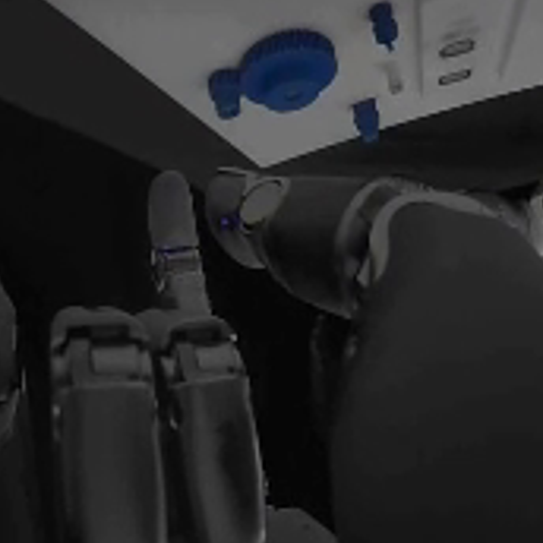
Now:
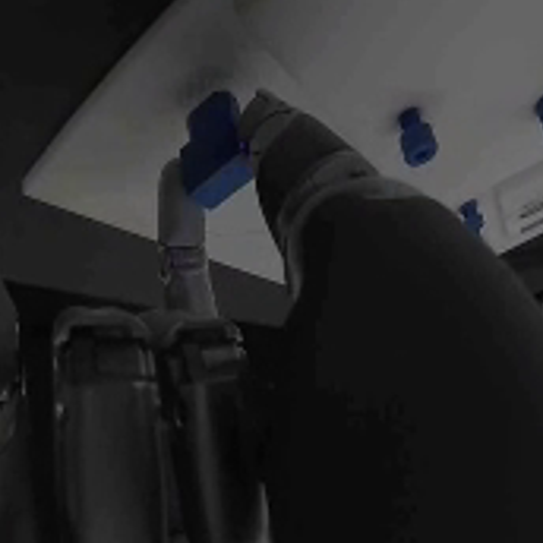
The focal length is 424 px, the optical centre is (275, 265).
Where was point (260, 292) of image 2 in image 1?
[120, 90]
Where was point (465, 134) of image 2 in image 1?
out of view
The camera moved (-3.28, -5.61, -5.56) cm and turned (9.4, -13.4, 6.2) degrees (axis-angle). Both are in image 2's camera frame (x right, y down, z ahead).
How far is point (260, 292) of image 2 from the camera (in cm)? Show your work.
Match in image 1: (120, 90)
Lens distortion: too large to triangulate
Depth by eye ≈ 34.3 cm
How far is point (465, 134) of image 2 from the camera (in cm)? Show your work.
Match in image 1: out of view, so can't triangulate
Depth by eye ≈ 16.9 cm
